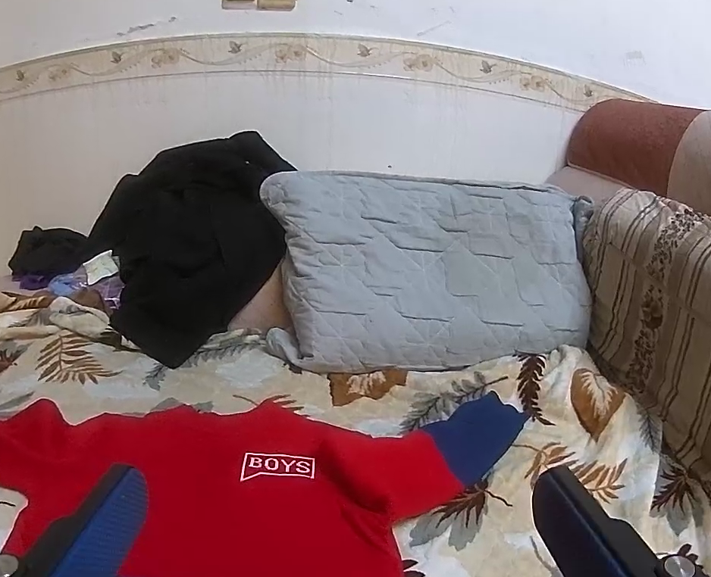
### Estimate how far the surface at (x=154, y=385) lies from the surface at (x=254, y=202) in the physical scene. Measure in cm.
They're about 42.9 cm apart.

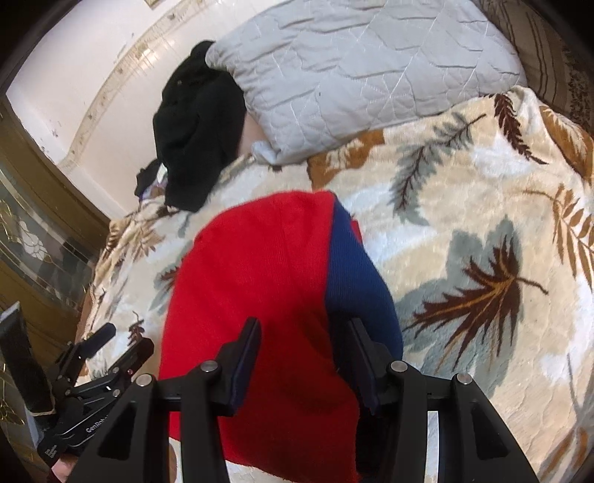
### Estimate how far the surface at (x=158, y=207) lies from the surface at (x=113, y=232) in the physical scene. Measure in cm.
They're about 31.8 cm apart.

